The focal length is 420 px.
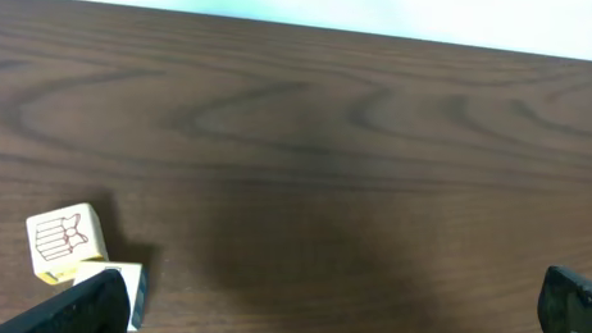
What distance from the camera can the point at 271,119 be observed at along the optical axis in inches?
12.56

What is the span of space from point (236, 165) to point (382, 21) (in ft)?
0.614

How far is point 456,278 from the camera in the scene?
0.954ft

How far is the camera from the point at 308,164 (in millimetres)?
308

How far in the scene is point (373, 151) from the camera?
0.325 meters

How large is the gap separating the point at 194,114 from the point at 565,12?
13.70 inches

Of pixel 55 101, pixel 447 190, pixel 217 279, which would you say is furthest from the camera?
pixel 447 190

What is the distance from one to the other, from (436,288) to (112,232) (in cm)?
21.4

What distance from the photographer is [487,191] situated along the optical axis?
0.331m

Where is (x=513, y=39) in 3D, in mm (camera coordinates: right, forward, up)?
(217, 395, 127)

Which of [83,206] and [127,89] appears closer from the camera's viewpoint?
[83,206]

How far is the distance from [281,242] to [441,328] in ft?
0.396

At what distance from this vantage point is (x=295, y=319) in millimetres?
257

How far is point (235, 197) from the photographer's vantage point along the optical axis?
28.5 cm

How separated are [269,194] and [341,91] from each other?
0.113 meters

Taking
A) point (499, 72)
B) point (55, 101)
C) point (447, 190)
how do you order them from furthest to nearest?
point (499, 72) → point (447, 190) → point (55, 101)

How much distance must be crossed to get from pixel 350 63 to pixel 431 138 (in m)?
0.096

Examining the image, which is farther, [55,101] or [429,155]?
[429,155]

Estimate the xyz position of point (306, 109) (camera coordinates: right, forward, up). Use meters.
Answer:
(0.009, 0.330, 0.046)

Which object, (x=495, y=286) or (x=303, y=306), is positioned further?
(x=495, y=286)

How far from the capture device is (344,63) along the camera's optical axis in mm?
361

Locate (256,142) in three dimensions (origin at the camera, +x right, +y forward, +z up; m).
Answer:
(-0.028, 0.307, 0.018)

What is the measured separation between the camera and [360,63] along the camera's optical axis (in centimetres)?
36.5
